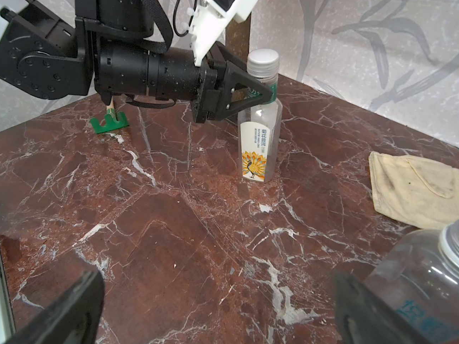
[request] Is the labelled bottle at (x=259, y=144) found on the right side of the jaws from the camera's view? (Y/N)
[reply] Y.
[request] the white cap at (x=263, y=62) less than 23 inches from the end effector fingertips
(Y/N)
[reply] Y.
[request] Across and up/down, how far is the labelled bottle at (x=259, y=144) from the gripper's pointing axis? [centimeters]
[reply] right: 6 and down: 7
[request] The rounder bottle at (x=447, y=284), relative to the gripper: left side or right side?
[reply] right
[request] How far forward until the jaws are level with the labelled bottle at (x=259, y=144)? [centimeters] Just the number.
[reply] 26
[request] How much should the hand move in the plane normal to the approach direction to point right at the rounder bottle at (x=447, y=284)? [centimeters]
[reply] right: 18 and down: 8
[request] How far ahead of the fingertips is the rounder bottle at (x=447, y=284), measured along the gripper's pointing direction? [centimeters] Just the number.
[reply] 6
